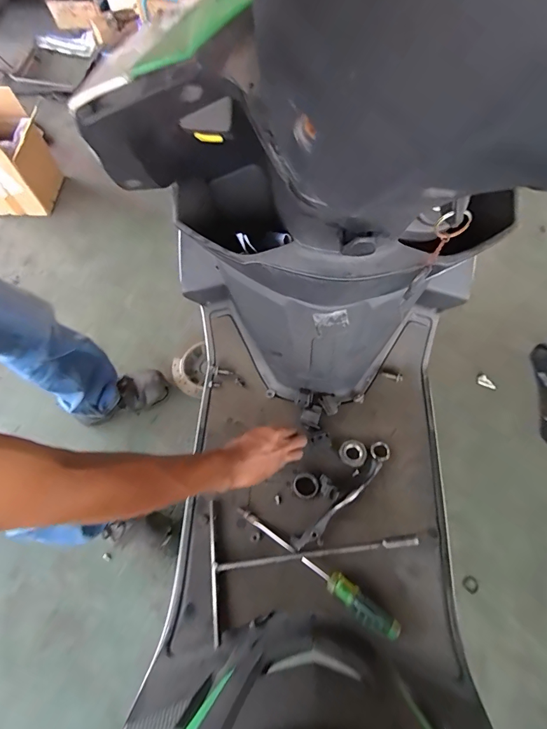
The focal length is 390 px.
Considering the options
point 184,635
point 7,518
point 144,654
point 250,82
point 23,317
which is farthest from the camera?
point 144,654

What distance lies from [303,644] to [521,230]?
4.569 feet

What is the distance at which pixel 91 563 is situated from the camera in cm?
101.4

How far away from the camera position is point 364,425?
0.687 metres

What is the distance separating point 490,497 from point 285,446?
0.745m

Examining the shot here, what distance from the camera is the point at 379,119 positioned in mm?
150

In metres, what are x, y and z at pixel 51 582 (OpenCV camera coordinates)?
(-0.590, 0.578, 1.041)

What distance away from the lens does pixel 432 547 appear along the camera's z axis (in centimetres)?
60.4

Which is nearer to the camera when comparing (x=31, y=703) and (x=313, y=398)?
(x=313, y=398)

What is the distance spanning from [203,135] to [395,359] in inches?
24.26

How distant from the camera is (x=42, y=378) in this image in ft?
2.839

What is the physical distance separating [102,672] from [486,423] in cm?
114.8

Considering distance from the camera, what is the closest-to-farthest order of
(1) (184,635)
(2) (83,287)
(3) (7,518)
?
(3) (7,518), (1) (184,635), (2) (83,287)

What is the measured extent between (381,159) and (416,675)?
2.078 feet

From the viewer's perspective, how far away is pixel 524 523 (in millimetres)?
984

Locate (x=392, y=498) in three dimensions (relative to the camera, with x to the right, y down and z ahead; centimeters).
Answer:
(19.4, 21.7, 63.7)

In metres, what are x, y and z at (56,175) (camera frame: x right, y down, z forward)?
(-0.887, -0.773, 1.602)

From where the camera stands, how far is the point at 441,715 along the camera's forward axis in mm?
500

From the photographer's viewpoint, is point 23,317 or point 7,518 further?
point 23,317

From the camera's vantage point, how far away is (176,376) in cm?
119.5

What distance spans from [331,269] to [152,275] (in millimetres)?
1140

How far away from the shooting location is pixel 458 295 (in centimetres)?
62.0

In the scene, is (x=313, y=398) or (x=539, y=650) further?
(x=539, y=650)
